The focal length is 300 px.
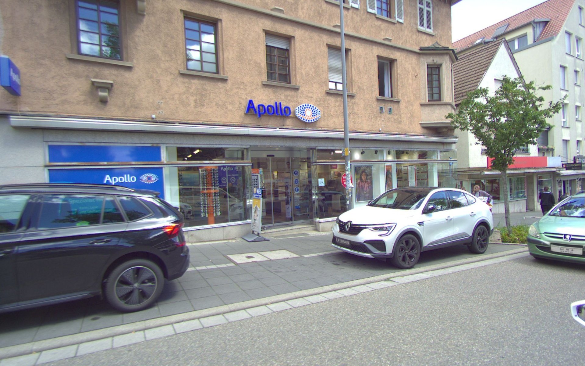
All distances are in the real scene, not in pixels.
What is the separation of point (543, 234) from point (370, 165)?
6410 mm

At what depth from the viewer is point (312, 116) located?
1020 centimetres

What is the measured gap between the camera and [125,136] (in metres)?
7.46

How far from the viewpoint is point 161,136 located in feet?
25.9

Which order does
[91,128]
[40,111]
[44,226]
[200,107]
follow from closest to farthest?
[44,226]
[40,111]
[91,128]
[200,107]

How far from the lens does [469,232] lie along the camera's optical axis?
7136mm

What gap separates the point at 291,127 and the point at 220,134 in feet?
7.59

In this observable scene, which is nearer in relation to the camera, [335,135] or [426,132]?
[335,135]

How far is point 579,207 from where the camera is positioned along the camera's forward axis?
7.80m

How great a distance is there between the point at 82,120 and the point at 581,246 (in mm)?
10969

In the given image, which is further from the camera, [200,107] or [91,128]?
[200,107]

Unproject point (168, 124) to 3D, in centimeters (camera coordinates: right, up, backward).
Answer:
(-328, 151, -778)

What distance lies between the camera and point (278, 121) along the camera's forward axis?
379 inches

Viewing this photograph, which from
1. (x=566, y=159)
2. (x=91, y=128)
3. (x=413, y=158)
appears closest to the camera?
(x=91, y=128)

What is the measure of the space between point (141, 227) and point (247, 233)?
17.3 ft

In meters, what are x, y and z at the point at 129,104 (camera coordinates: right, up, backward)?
(-4.14, 1.93, -7.50)

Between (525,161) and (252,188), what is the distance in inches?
742

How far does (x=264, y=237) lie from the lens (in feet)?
28.2

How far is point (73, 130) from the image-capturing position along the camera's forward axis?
22.8 ft

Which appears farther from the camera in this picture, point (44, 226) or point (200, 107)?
point (200, 107)

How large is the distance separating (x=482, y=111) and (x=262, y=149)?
292 inches

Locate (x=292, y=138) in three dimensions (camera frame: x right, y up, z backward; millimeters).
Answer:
(-60, 1485, -9925)

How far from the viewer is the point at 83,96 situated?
706cm
